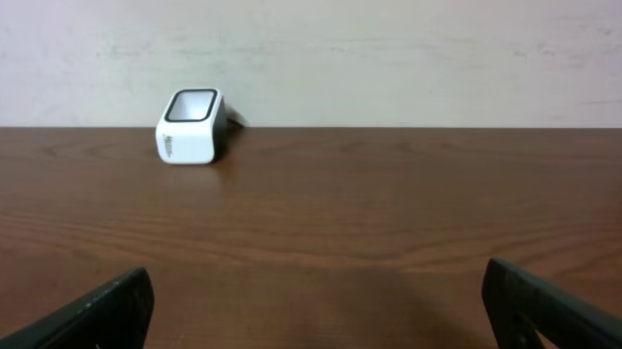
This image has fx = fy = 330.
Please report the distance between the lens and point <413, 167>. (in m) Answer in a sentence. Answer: That's 0.473 meters.
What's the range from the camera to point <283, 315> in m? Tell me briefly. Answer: Close to 0.276 meters.
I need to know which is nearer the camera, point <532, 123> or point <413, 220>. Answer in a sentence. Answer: Point <413, 220> is nearer the lens.
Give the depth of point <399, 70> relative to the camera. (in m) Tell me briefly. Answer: About 0.540 meters.
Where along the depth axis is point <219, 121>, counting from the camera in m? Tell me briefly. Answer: Estimated at 0.519 meters.
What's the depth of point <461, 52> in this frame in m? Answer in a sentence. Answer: Point <461, 52> sits about 0.517 meters away.
